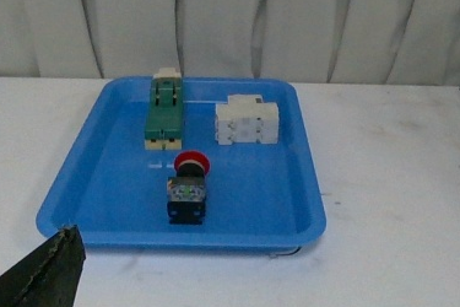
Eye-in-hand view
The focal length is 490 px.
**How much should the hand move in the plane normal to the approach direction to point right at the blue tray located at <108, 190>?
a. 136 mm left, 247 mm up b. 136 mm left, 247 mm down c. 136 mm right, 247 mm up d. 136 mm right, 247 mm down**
b.

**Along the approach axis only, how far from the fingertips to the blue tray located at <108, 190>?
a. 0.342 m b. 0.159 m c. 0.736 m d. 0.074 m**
a.

